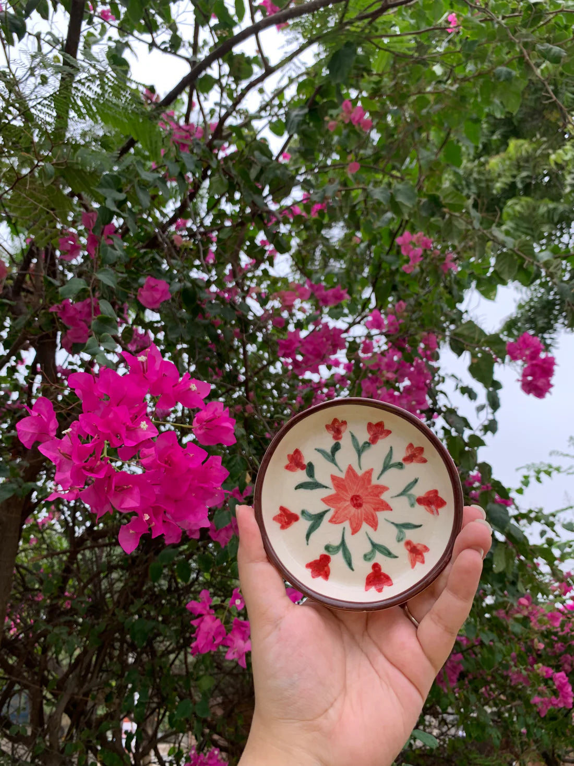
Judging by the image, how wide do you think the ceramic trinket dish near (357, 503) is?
roughly 0.102 m
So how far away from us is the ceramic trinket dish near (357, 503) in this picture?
roughly 0.338 m
